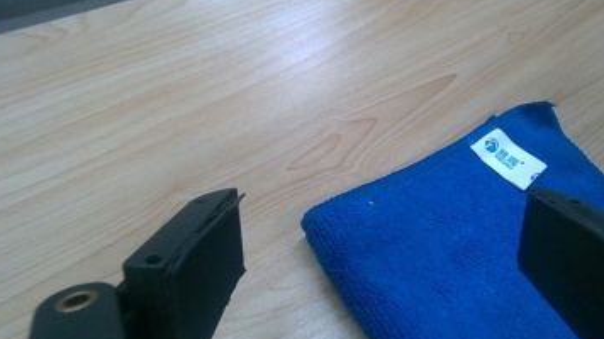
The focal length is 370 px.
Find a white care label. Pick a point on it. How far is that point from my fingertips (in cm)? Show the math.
Where the fingertips would meet: pixel (373, 212), depth: about 11.4 cm
White care label: pixel (511, 161), depth: about 19.3 cm
Ahead = object depth - fingertip depth = 19.3 - 11.4 = 7.9 cm
Right of the fingertips: about 8.0 cm
Down from the fingertips: about -2.1 cm
Total distance = sqrt(ahead^2 + right^2 + down^2) = sqrt(7.9^2 + 8.0^2 + (-2.1)^2) = 11.4 cm
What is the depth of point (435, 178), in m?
0.188
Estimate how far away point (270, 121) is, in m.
0.207
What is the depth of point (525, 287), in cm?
16.3
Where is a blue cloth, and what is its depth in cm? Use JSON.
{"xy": [411, 238], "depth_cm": 16.6}
